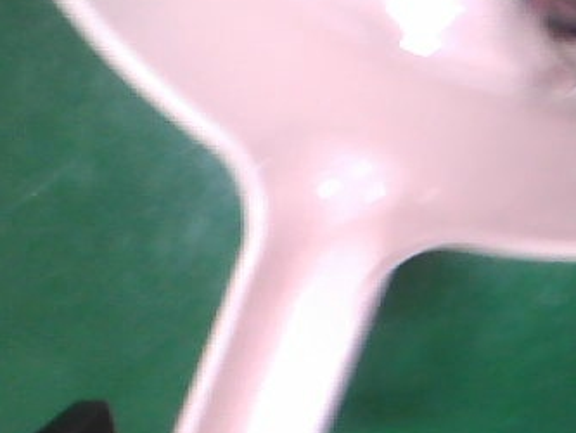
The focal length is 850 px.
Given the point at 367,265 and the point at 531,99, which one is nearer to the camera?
the point at 367,265

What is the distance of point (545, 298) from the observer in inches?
9.02

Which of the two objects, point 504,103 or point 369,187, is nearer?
point 369,187

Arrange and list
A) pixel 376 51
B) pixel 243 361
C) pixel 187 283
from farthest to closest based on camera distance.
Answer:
pixel 187 283 > pixel 376 51 > pixel 243 361

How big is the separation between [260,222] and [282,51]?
0.047 metres

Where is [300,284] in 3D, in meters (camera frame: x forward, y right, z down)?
(0.182, 0.002, 0.015)

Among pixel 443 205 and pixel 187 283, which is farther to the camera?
pixel 187 283

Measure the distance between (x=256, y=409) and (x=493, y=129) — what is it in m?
0.082

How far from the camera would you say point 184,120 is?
6.91 inches

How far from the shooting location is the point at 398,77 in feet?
0.684

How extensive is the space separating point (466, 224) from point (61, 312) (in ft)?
0.574

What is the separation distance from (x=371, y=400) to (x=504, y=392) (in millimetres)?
41

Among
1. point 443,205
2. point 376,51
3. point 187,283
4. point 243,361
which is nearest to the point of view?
point 443,205

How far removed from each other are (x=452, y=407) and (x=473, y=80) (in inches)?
3.98

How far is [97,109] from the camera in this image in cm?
25.9

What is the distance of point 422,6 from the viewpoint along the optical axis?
212mm

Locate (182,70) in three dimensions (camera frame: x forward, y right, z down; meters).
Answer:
(0.184, -0.022, -0.031)

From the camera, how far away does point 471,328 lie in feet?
0.792

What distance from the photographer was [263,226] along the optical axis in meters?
0.180

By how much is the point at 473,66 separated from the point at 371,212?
58 millimetres

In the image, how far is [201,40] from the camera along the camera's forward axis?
19.3 centimetres

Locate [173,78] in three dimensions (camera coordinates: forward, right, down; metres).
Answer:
(0.181, -0.023, -0.028)

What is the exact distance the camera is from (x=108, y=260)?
0.910ft
